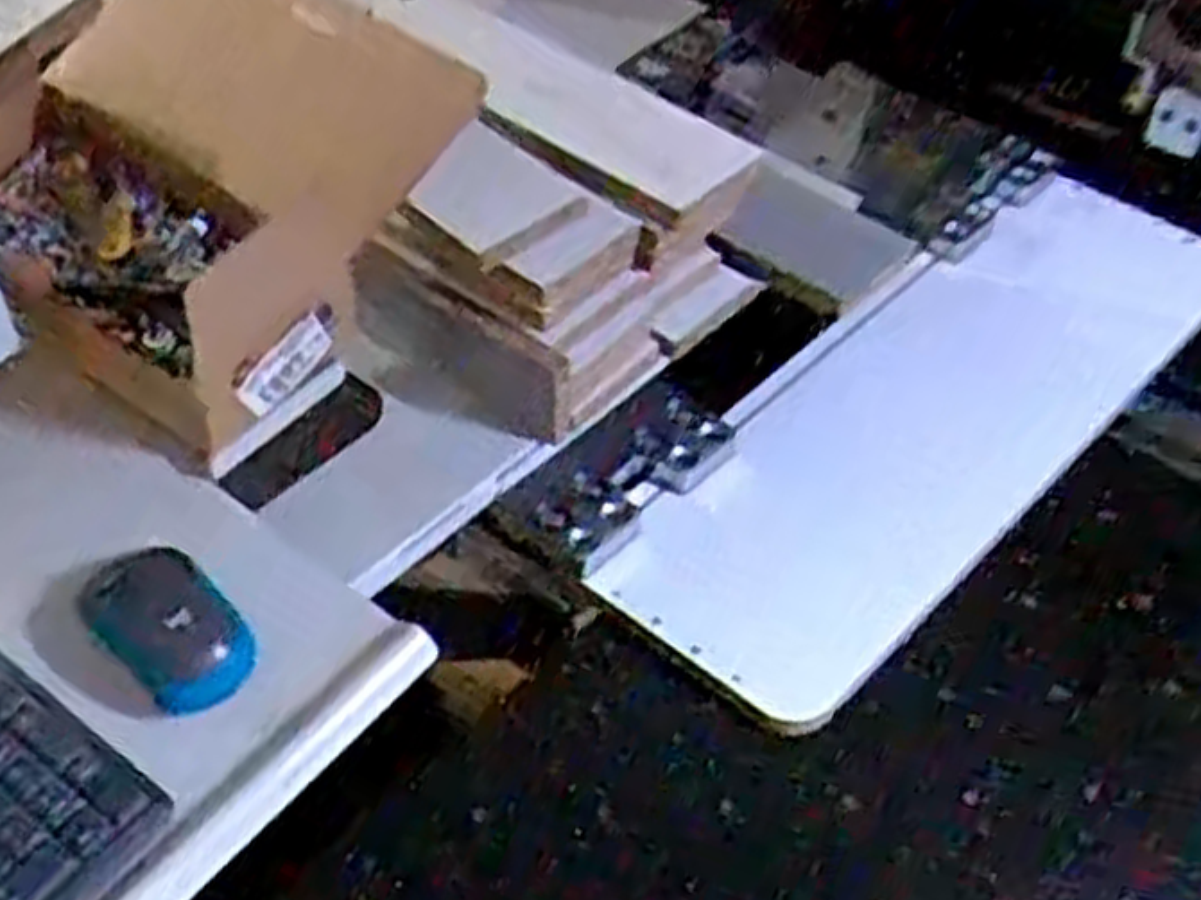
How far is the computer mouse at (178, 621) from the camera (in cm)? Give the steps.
Endpoints: (109, 560), (233, 695)
True size: about 8.5 cm
Size in pixels = sqrt((233 - 109)^2 + (695 - 560)^2) = 183 px
Focal length: about 1360 px
Depth = focal length * true size / size in pixels = 1360 * 8.5 / 183 = 63.2 cm
